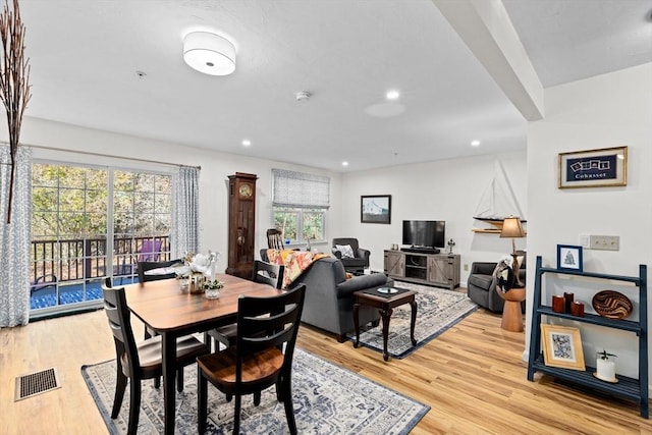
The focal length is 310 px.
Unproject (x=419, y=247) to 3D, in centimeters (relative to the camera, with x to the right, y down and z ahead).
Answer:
(201, 64, 663)

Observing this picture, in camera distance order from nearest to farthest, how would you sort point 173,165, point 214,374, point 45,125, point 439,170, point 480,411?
point 214,374 → point 480,411 → point 45,125 → point 173,165 → point 439,170

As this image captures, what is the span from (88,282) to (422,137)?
18.0ft

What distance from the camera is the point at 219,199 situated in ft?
19.0

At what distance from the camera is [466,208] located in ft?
20.3

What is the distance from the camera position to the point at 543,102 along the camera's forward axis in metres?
2.81

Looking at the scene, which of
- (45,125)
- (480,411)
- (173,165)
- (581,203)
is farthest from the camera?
(173,165)

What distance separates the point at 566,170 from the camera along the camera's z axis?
272 centimetres

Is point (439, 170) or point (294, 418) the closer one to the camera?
point (294, 418)

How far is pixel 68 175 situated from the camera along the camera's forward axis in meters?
4.36

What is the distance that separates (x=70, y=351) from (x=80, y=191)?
2425 millimetres

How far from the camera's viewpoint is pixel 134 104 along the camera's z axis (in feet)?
11.3

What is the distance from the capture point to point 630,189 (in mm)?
2449

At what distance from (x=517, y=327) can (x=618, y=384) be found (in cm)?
145

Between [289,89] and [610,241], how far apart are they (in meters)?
3.10

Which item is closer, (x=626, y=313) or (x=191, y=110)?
(x=626, y=313)

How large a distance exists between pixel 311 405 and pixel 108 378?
5.76 feet

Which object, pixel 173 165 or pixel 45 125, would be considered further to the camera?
pixel 173 165

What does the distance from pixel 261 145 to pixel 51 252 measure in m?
3.38

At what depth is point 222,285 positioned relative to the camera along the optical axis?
228 cm

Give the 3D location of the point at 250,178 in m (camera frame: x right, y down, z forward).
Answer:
(-1.42, -0.72, 5.74)

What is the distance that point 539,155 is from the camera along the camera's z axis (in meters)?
2.86

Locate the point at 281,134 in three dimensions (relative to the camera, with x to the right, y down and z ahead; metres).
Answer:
(-0.67, -1.26, 4.67)
